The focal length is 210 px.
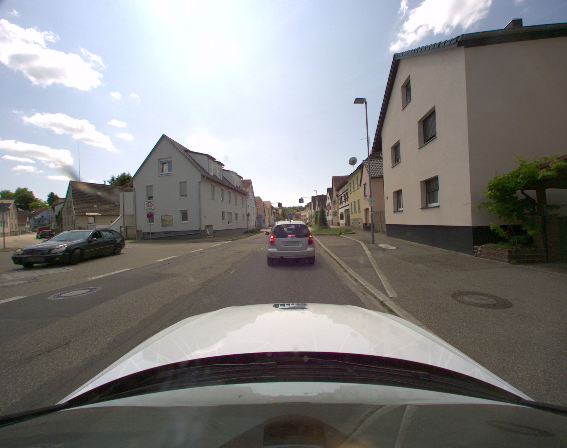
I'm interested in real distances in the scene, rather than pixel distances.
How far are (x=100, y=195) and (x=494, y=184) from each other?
166ft

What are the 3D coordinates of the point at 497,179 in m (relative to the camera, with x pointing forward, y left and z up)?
(5.79, -5.72, 1.16)

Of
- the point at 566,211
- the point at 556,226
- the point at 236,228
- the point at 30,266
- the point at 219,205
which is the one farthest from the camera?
the point at 236,228

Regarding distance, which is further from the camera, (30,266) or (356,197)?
(356,197)

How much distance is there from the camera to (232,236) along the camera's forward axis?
81.9ft

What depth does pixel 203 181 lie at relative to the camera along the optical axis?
22687 millimetres

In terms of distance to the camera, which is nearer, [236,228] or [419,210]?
[419,210]

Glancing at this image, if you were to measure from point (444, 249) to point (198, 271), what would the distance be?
915cm

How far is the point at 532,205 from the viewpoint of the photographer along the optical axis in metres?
6.12

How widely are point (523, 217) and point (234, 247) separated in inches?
510

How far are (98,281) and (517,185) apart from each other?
38.2ft

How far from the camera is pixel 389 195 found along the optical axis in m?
14.1

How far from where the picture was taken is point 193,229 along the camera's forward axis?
871 inches

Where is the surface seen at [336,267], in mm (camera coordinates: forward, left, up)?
(7048, -1636, -1473)

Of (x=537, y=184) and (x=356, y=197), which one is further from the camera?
(x=356, y=197)

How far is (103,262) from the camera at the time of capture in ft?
29.4

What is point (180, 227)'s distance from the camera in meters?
22.6

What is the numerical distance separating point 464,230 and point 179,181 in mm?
23712

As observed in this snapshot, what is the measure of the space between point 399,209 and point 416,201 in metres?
2.94

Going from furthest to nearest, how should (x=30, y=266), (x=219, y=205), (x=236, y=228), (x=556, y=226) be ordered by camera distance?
(x=236, y=228)
(x=219, y=205)
(x=30, y=266)
(x=556, y=226)

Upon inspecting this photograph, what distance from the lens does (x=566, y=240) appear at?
19.0 feet

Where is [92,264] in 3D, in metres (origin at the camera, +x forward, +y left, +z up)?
(8.51, 7.82, -1.65)

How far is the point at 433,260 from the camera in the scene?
6.62 metres
